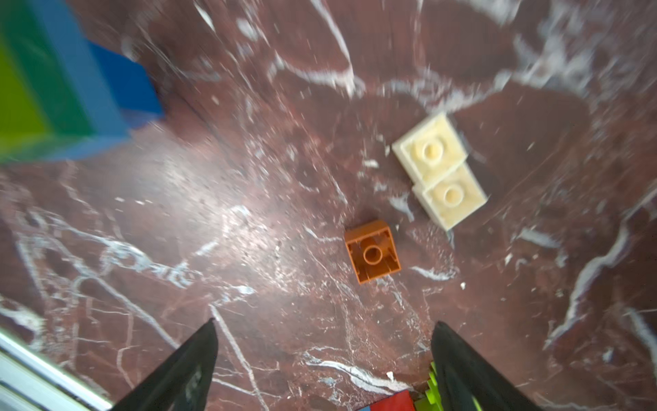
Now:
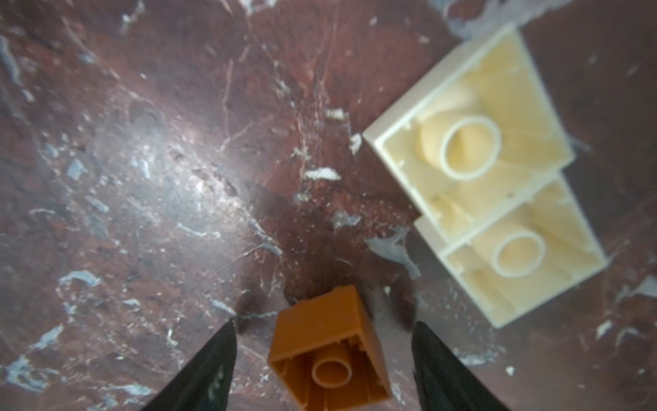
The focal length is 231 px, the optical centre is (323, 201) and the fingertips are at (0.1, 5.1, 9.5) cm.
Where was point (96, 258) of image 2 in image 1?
[252, 199]
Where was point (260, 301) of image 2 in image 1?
[331, 230]
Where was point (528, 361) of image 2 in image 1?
[472, 279]
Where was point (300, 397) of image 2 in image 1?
[357, 268]
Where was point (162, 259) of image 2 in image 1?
[286, 202]
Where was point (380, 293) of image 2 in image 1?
[394, 228]
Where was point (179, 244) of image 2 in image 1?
[297, 194]
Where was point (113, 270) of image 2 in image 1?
[258, 207]
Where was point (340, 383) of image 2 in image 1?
[376, 262]
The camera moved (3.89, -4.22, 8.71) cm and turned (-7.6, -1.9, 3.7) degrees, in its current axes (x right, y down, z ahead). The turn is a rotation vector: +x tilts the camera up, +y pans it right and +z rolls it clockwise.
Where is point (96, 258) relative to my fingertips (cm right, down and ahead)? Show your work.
In image 1: (252, 199)
Lens distortion: small
Corrected for the turn = (252, 199) rotated by (7.6, 1.9, -3.7) degrees = (259, 173)
Disparity in x = 259 - 96 = 163 px
Pixels from centre = 259 - 323 = -64 px
Depth = (focal length * move right - pixels from centre * move ahead) / disparity = (231 * 3.89 - (-64) * 8.71) / 163 = (898.59 - (-557.44)) / 163 = 1456.03 / 163 = 8.9 cm
Right of the camera = (x - centre x) * depth / focal length = (96 - 323) * 8.9 / 231 = -8.7 cm
Down from the camera = (y - centre y) * depth / focal length = (258 - 201) * 8.9 / 231 = 2.2 cm
Offset = (right, down, depth) - fingertips = (-8.7, 2.2, 8.9) - (0.1, 5.1, 9.5) = (-8.8, -2.9, -0.6) cm
Between the fingers? no
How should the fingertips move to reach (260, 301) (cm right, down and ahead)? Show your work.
In image 1: (331, 230)
Lens distortion: small
Corrected for the turn = (331, 230) rotated by (7.6, 1.9, -3.7) degrees = (339, 198)
Disparity in y = 198 - 301 = -103 px
Pixels from centre = 198 - 201 = -3 px
Depth = (focal length * move down - pixels from centre * move ahead) / disparity = (231 * (-4.22) - (-3) * 8.71) / (-103) = (-974.82 - (-26.13)) / (-103) = -948.69 / (-103) = 9.2 cm
Right of the camera: about -2.5 cm
Down from the camera: about 3.7 cm
Offset = (right, down, depth) - fingertips = (-2.5, 3.7, 9.2) - (0.1, 5.1, 9.5) = (-2.6, -1.4, -0.3) cm
Between the fingers? maybe
